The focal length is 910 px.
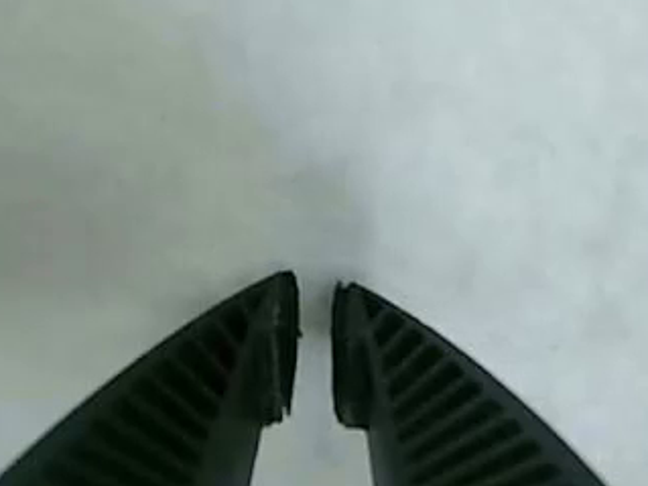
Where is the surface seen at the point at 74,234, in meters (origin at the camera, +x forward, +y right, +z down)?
(0.150, -0.040, -0.001)

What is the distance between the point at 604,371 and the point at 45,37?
10.5cm

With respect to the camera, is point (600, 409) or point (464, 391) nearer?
point (464, 391)

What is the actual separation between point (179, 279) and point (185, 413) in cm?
4.8

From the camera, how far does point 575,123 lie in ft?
0.453

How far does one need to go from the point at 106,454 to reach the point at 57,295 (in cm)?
6.0

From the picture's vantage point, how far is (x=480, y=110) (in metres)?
0.138

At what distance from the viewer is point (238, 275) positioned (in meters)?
0.152

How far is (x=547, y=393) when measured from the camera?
0.159 meters

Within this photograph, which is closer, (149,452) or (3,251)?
(149,452)

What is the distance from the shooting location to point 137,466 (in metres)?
0.098

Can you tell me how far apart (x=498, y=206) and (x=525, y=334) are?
0.024 m

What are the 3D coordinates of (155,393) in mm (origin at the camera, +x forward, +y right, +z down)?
(111, -20, 18)

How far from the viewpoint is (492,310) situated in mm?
153

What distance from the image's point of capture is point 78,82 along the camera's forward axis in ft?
0.455

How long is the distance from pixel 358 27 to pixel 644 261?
0.060 m

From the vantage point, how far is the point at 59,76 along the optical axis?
0.138 m

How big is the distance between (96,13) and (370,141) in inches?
1.75

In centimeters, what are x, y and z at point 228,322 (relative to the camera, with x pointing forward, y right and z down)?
(12.7, -1.3, 1.1)

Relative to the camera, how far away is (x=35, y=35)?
136 mm
